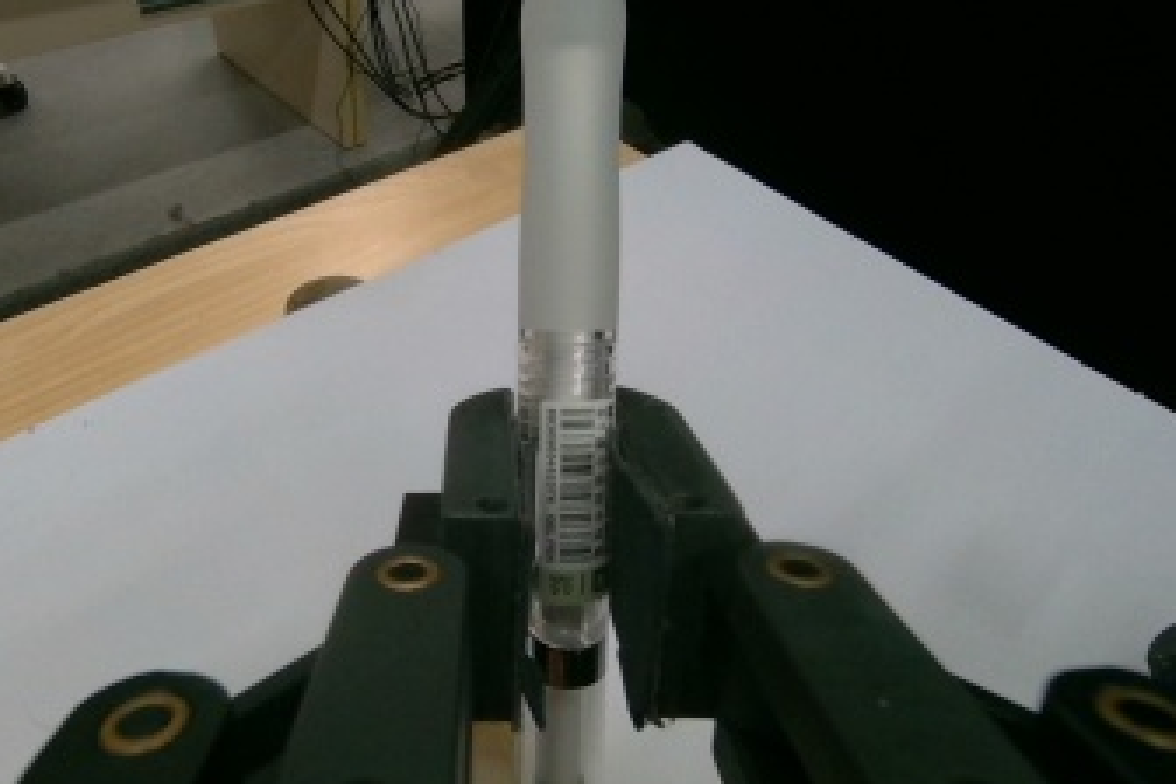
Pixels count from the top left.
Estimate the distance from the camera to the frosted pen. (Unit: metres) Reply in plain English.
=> Roughly 0.084 m.
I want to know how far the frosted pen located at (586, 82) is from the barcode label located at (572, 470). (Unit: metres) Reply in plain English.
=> 0.044 m
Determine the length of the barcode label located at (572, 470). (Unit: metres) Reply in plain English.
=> Around 0.020 m, longest side.
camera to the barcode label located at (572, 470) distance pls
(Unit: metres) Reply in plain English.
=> Close to 0.090 m.
